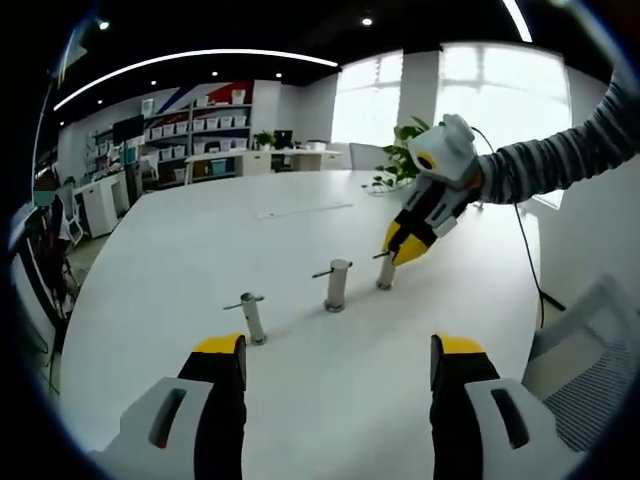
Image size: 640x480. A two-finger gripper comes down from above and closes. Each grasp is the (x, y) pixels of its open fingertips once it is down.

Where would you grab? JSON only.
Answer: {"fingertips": [[322, 279], [346, 295]]}

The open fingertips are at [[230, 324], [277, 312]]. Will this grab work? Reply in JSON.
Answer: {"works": true}

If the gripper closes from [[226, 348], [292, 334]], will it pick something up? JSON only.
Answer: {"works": false, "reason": "misses"}

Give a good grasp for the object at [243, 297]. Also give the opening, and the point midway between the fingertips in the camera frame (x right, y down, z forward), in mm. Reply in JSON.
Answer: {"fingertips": [[238, 307], [270, 331]], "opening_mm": 46, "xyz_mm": [-78, 72, 187]}

